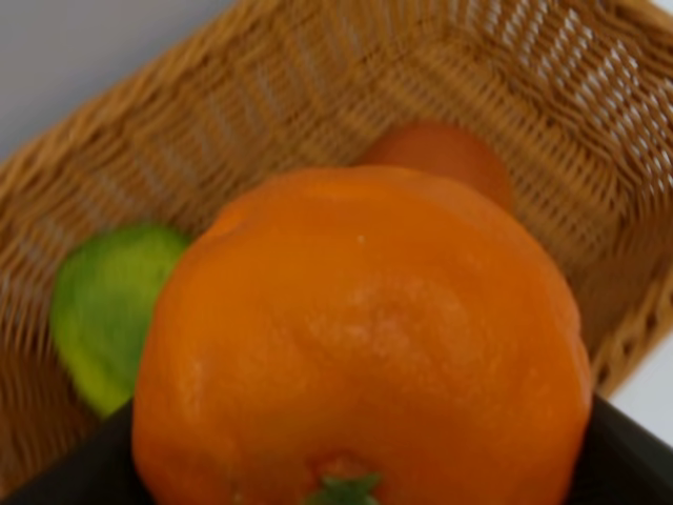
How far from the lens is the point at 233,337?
0.257 feet

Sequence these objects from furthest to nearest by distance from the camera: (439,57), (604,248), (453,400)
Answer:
(439,57) → (604,248) → (453,400)

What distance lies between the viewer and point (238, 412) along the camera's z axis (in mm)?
77

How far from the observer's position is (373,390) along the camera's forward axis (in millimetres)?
76

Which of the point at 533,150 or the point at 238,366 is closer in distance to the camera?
the point at 238,366

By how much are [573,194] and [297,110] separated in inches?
5.28

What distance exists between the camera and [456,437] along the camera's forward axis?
3.03 inches

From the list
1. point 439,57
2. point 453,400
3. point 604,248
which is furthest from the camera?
point 439,57

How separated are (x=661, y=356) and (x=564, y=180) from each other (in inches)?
3.39

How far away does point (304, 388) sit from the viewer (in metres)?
0.076

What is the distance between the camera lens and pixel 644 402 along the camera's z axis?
0.857ft

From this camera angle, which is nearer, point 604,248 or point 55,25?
point 604,248

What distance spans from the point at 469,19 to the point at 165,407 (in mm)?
287

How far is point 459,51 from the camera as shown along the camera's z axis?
1.066 ft

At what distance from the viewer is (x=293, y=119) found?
308 millimetres

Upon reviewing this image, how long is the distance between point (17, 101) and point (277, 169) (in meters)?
0.141

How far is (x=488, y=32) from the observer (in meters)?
0.316

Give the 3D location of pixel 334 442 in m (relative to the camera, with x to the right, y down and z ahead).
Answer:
(0.000, 0.024, 0.078)

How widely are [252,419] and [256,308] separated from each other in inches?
0.52

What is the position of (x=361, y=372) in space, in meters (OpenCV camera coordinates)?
(0.003, 0.015, 0.076)

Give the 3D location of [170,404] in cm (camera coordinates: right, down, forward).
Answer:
(-2.0, 1.9, 8.0)

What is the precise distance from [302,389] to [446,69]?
273 mm

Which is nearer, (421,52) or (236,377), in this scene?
(236,377)
